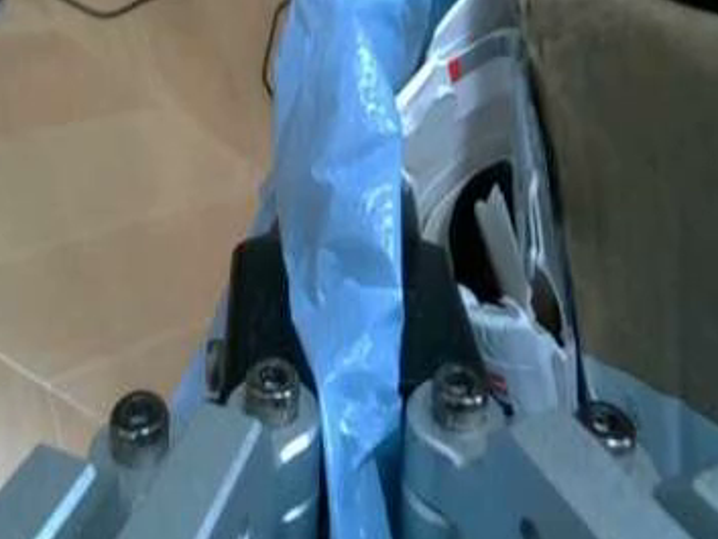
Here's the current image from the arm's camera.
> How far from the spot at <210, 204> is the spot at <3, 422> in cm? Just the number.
38.3
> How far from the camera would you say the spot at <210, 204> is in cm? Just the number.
99.9
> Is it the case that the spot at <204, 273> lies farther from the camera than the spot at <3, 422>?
Yes.
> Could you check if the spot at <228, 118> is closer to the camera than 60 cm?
No.
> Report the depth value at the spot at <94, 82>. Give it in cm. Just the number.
97.4
